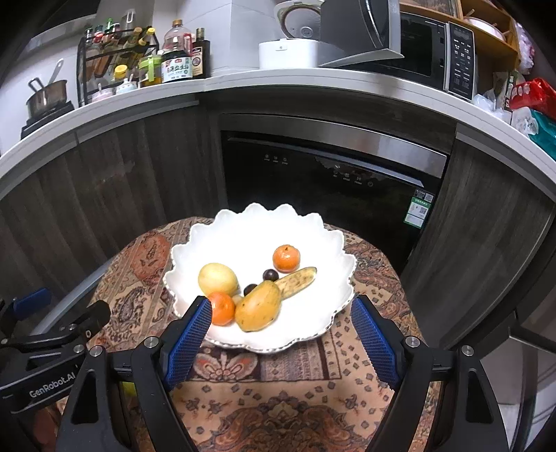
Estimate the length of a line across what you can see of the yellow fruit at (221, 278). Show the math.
True size ~ 5.9 cm
Edge pixels: (197, 279), (237, 278)
Apparent size = sqrt((237 - 197)**2 + (279 - 278)**2) = 40 px
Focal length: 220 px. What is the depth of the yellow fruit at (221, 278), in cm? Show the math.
Depth = focal length * true size / apparent size = 220 * 5.9 / 40 = 32.5 cm
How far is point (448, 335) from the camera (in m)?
0.497
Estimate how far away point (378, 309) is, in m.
0.309
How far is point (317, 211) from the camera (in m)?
0.550
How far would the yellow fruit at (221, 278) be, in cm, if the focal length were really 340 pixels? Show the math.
Depth = focal length * true size / apparent size = 340 * 5.9 / 40 = 50.2 cm
